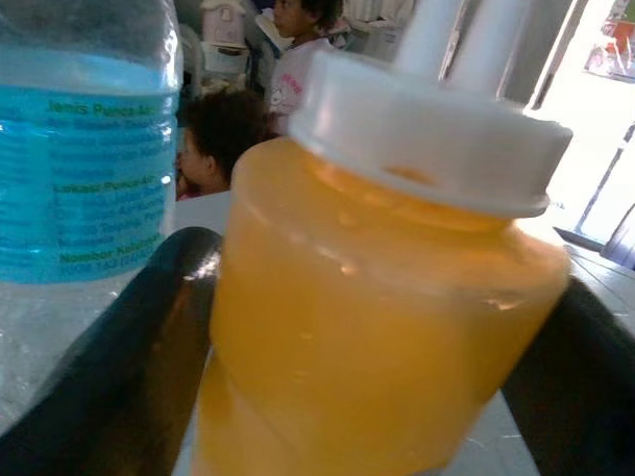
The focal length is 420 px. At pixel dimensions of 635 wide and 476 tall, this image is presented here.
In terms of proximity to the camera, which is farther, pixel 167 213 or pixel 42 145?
pixel 167 213

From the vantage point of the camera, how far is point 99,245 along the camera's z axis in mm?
115

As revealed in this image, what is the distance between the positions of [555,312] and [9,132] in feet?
0.38

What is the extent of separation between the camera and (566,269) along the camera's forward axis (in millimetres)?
65

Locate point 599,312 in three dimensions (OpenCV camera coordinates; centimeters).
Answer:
(4.4, 1.2, 6.7)

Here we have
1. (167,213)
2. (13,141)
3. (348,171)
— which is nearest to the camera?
(348,171)

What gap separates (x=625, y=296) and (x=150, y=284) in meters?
0.51

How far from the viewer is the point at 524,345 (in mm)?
66

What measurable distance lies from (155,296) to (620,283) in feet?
1.78

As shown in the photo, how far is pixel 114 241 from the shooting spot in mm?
119

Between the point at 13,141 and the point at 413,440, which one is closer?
the point at 413,440

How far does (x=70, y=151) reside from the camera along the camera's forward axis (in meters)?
0.10

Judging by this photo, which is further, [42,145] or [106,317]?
[42,145]

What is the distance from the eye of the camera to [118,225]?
0.385 ft

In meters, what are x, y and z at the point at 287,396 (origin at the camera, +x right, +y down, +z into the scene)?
(-0.005, 0.024, 0.065)

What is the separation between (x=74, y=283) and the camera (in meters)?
0.12

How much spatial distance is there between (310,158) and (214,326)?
3.4cm

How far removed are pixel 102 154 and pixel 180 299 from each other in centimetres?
6.0

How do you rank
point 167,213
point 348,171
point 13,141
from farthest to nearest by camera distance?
1. point 167,213
2. point 13,141
3. point 348,171

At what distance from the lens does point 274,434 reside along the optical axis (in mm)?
70

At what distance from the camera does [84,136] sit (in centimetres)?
10.0

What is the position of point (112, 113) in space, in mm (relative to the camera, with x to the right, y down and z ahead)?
(-51, -31, 103)
